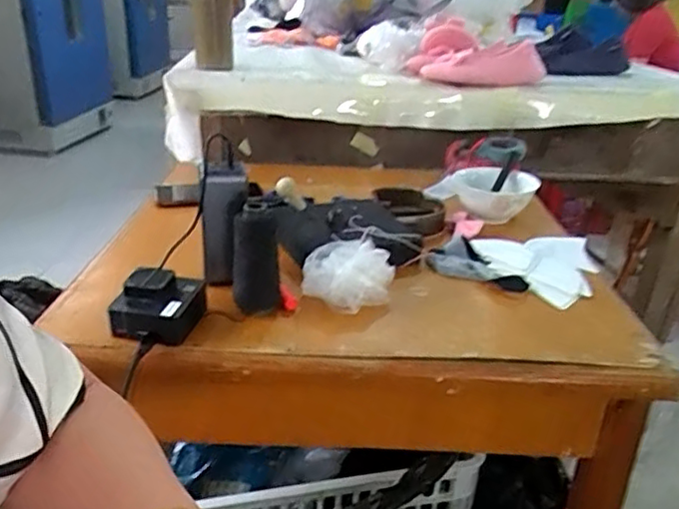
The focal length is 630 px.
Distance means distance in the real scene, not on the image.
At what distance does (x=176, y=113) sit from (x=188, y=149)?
0.065 m

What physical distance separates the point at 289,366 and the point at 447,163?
617 millimetres

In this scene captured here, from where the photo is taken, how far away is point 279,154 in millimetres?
1155

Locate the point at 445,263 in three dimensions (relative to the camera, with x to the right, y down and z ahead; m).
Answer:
(0.128, 0.012, 0.757)

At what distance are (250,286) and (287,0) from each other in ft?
5.806

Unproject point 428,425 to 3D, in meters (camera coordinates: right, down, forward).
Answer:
(0.087, 0.167, 0.610)

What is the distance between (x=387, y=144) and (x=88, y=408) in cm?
89.1

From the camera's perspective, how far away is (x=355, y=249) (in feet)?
2.221

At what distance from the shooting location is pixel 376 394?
0.587 metres

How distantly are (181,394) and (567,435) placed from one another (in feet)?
1.226

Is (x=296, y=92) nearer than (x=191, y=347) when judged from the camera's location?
No

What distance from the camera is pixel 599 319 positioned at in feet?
2.177

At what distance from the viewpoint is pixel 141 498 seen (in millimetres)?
310

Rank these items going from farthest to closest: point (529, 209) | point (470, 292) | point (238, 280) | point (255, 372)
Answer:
point (529, 209) > point (470, 292) > point (238, 280) > point (255, 372)

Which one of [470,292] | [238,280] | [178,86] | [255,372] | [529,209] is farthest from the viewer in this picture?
[178,86]

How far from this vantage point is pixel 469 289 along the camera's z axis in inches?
28.31

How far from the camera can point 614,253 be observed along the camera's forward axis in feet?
4.590

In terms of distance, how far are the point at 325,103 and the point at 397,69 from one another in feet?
0.775

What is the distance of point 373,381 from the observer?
580mm

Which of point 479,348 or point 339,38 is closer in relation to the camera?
point 479,348

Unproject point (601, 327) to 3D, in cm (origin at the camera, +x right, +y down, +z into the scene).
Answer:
(27.1, 7.6, 64.5)

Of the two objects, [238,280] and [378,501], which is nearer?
[238,280]

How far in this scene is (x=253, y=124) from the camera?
1.128 m
